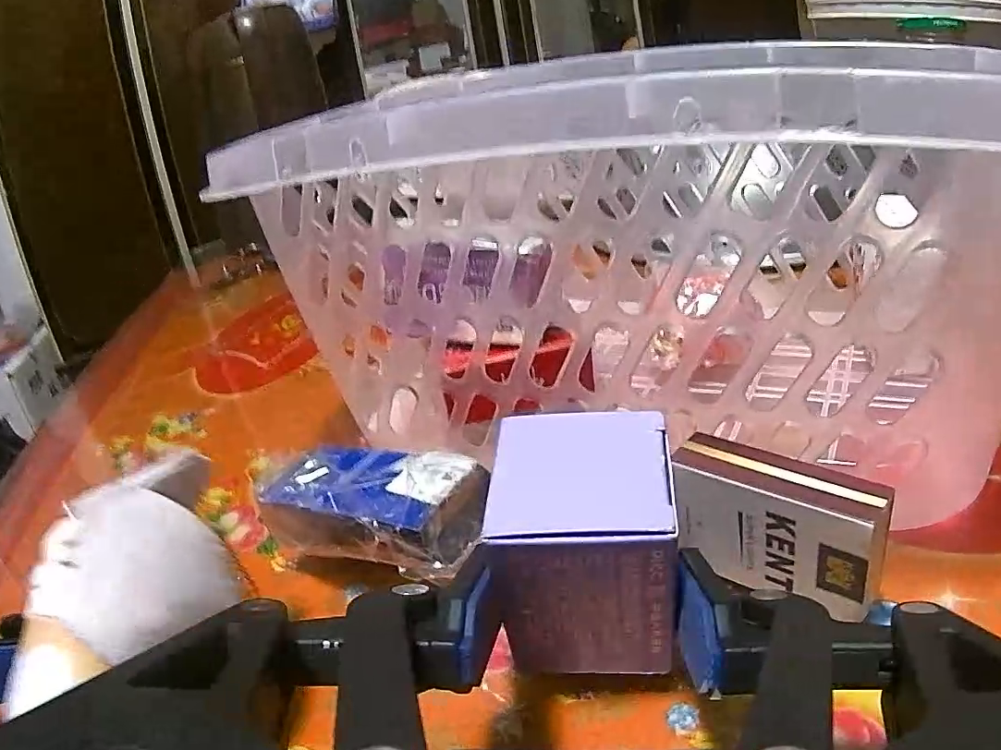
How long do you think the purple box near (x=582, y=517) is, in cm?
5.4
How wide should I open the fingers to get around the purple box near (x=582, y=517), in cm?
3.3
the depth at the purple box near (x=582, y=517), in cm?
11.8
